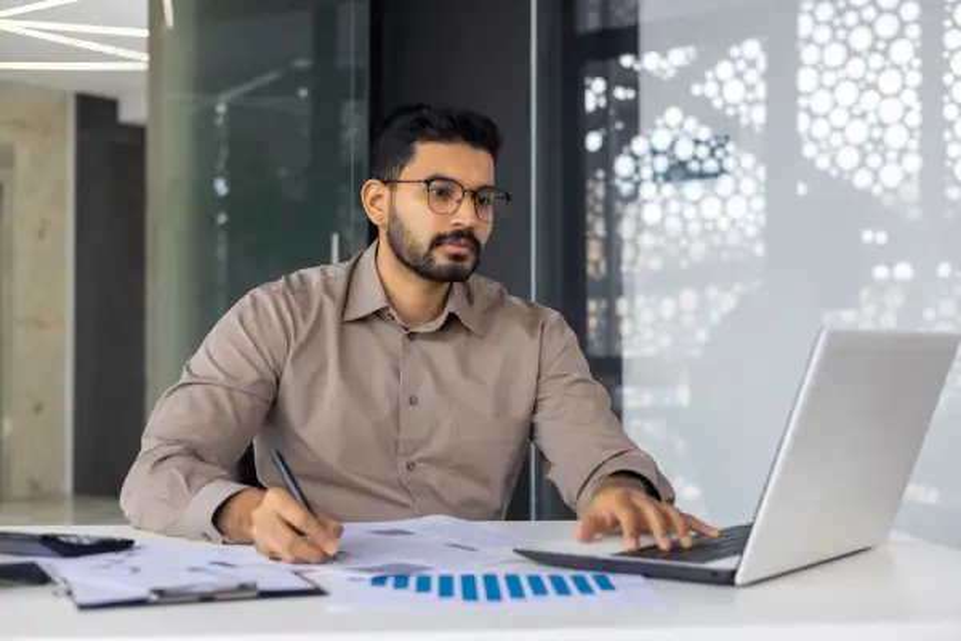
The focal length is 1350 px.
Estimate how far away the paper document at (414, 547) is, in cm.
162.0
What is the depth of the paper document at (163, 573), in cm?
137.1
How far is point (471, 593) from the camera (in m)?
1.323
